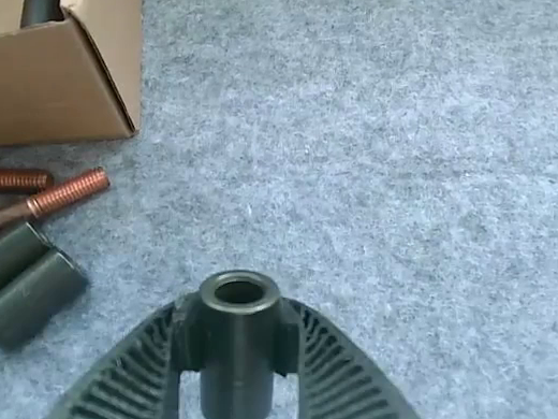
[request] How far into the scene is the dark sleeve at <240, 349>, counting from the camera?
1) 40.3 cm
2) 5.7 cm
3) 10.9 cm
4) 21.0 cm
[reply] 3
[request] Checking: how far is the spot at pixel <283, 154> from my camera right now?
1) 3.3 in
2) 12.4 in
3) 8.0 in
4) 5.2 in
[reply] 3
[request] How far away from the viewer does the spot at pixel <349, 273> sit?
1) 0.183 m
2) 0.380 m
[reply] 1
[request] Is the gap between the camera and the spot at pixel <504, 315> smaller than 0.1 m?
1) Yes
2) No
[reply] 2
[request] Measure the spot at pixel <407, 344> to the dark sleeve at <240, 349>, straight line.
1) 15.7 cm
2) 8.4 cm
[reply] 2
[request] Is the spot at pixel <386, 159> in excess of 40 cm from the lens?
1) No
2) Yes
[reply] 1
